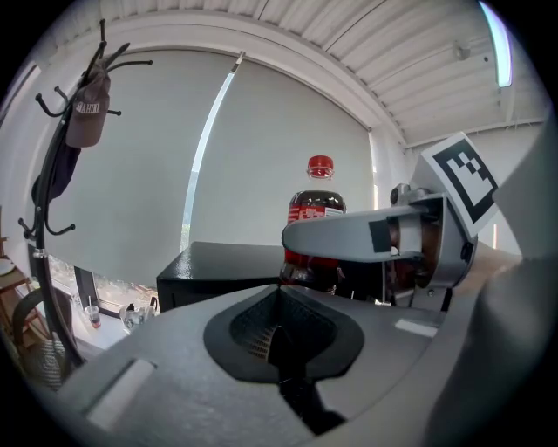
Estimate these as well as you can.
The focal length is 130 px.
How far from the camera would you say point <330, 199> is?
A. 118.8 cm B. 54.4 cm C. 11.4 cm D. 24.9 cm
C
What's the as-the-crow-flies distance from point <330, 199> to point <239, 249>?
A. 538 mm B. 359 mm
B
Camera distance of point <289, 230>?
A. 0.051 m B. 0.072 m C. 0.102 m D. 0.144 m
C
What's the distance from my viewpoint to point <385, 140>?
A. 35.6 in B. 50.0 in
B
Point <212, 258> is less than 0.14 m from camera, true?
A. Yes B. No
B
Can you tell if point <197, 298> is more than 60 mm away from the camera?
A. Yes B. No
A
